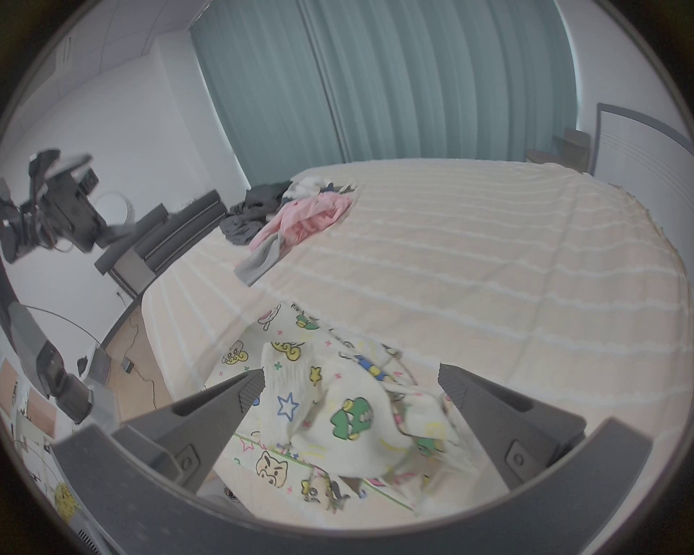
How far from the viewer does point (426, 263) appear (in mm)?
342

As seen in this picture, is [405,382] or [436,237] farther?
[436,237]

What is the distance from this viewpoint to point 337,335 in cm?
25.9

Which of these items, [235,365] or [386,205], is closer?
[235,365]

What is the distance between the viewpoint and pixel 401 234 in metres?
0.428

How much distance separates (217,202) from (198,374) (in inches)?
96.52

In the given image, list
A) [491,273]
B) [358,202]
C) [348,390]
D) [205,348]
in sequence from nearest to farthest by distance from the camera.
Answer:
1. [348,390]
2. [491,273]
3. [205,348]
4. [358,202]

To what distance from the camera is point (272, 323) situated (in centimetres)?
27.3

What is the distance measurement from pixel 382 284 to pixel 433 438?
0.243 metres

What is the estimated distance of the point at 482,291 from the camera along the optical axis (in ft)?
0.866

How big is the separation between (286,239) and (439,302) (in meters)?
0.407

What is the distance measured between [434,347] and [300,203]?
481 millimetres

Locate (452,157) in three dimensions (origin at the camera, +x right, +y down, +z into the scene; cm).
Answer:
(75.8, -85.2, 108.3)

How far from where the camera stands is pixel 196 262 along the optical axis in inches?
25.57

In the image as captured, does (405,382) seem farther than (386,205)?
No

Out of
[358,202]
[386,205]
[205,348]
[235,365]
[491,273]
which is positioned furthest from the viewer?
[358,202]

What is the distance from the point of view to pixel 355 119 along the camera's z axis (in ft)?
3.872

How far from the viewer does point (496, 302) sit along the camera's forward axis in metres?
0.243

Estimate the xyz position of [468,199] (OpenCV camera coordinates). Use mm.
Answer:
(377, -240, 487)

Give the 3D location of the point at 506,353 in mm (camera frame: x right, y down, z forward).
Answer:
(211, 100, 189)

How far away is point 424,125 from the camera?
1.020m

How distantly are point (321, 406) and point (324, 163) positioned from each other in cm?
184.7

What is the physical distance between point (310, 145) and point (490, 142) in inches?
57.82
